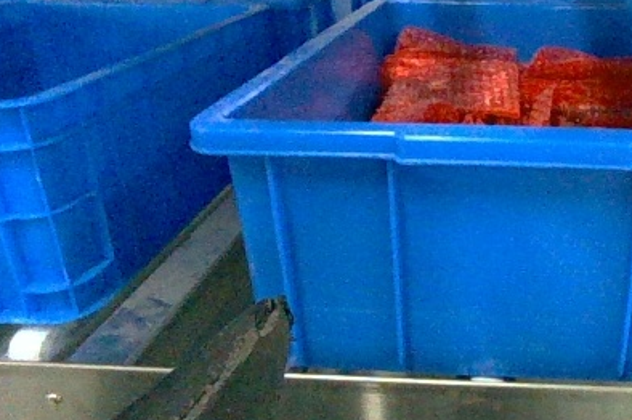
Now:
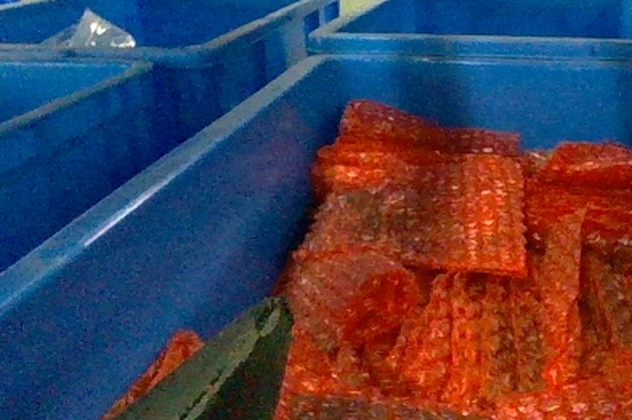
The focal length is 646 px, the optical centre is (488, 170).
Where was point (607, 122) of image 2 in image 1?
[574, 42]
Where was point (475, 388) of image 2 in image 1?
hidden
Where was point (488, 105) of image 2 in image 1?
[494, 33]
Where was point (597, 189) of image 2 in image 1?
[564, 77]
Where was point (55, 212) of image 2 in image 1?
[226, 88]
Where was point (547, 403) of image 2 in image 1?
hidden
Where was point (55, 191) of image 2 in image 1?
[226, 74]
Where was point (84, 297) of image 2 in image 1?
[304, 82]
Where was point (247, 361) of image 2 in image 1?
on the gripper
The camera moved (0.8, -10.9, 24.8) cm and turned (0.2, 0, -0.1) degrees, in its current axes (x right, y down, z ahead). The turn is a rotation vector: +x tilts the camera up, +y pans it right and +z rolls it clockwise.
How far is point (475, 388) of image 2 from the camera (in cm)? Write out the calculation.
In image 1: hidden, so can't triangulate
Depth by eye ≈ 28.6 cm
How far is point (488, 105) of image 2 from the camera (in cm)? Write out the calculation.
In image 1: (494, 33)
Lens distortion: small
Without the rotation = (494, 33) rotated by (-0.2, 0, 0.1) degrees = (494, 35)
Shift in y = 35 − 105 = -70 px
Pixels from centre = 35 − 170 = -135 px
Depth = (focal length × move down − pixels from centre × move ahead) ÷ shift = (646 × (-10.9) − (-135) × 24.8) ÷ (-70) = (-7041.4 − (-3348)) ÷ (-70) = -3693.4 ÷ (-70) = 52.8 cm
